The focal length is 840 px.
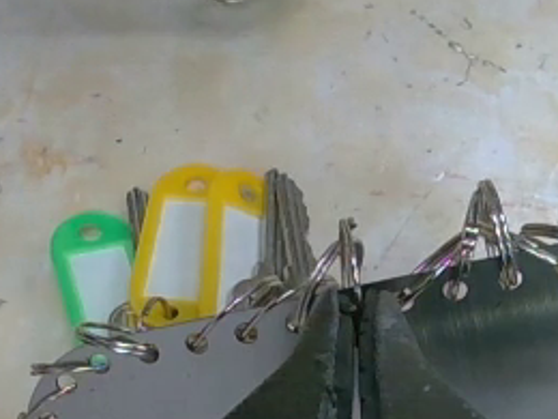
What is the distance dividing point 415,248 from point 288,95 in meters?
0.056

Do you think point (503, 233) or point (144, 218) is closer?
point (503, 233)

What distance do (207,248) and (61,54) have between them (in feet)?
0.272

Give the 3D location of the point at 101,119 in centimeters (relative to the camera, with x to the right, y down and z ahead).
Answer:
(-4.9, -2.5, 24.0)

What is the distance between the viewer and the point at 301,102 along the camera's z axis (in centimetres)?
22.9

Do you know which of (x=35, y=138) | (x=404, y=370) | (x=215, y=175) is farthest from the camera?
(x=35, y=138)

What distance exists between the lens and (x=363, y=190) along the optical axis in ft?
0.710

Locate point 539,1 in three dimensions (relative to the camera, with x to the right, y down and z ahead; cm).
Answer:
(7.2, -5.8, 22.6)

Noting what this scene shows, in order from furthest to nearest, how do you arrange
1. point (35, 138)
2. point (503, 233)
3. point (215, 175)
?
1. point (35, 138)
2. point (215, 175)
3. point (503, 233)

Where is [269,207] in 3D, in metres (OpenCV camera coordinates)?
(-0.002, -0.001, 0.218)

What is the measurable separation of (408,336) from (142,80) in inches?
5.69

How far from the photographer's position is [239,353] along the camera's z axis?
159 millimetres

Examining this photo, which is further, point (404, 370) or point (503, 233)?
point (503, 233)

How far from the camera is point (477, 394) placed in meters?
0.149

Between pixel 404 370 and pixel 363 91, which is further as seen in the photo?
pixel 363 91

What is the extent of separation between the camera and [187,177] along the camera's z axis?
0.733 feet

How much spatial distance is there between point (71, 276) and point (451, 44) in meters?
0.117

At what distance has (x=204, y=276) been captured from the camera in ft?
0.669

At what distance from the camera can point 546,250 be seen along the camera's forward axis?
0.145 m

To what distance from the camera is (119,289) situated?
0.215 metres

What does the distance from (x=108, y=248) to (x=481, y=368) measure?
0.357ft

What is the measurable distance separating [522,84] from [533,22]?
20 millimetres

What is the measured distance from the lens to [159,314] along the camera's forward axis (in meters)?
0.199
